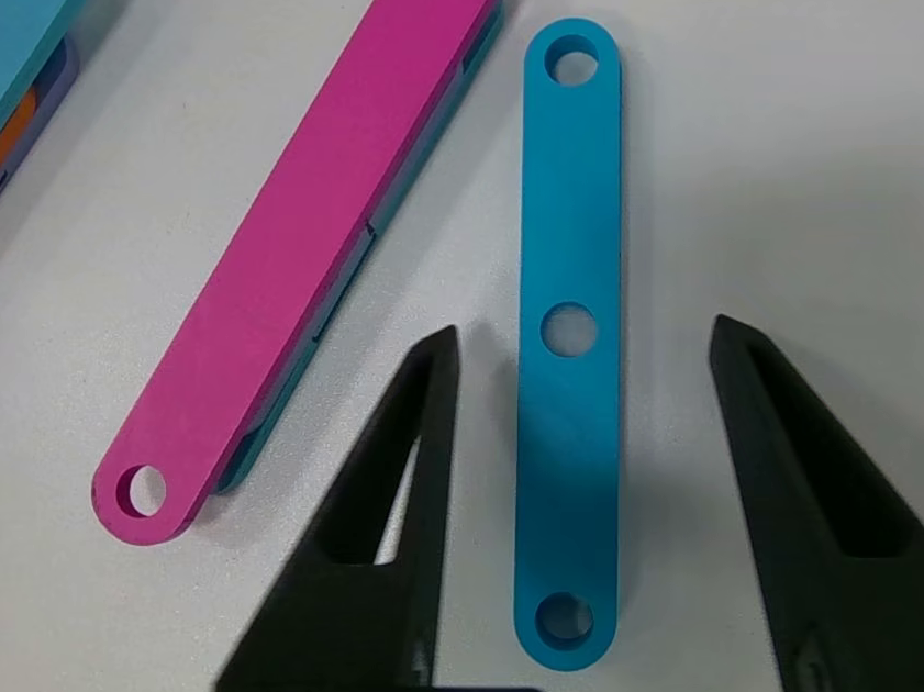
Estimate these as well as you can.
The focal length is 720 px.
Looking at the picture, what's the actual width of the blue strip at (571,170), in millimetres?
18 mm.
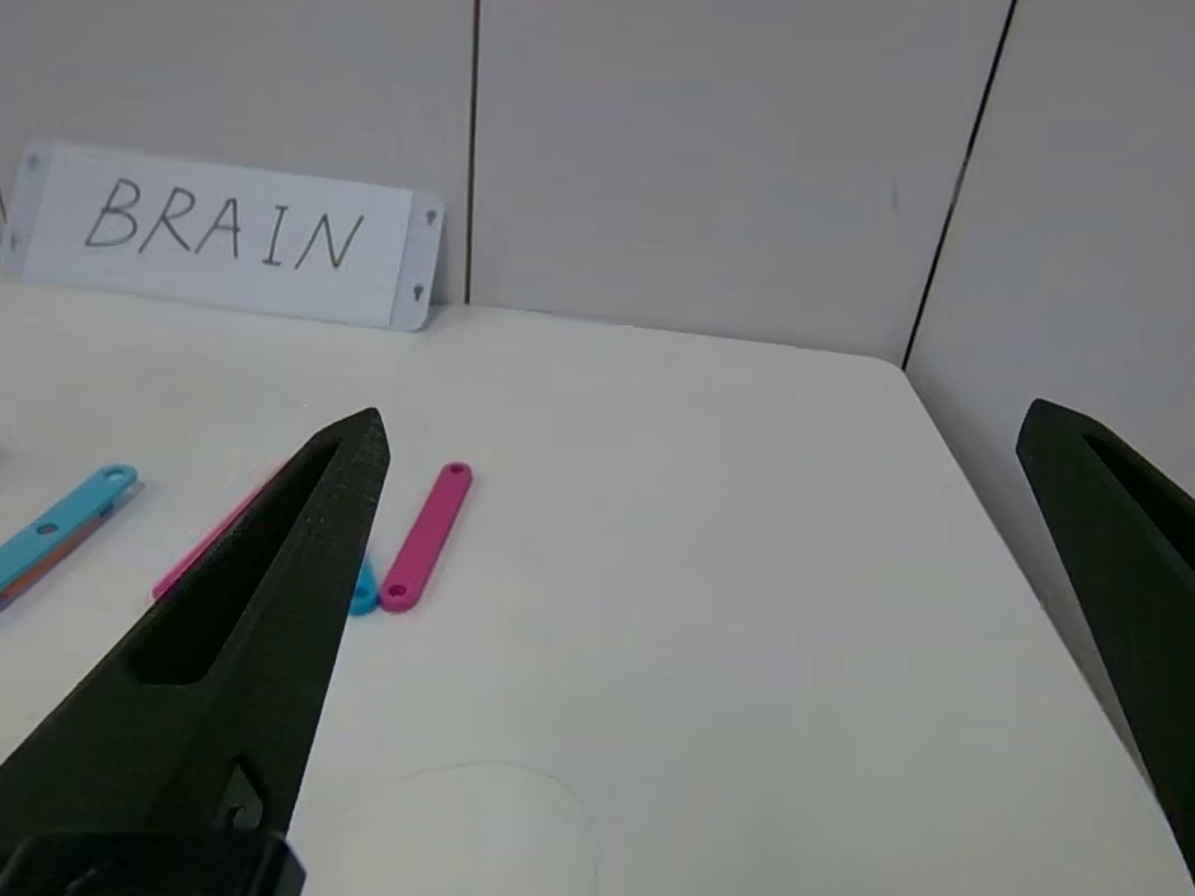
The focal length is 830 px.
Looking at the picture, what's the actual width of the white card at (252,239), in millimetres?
117 mm.
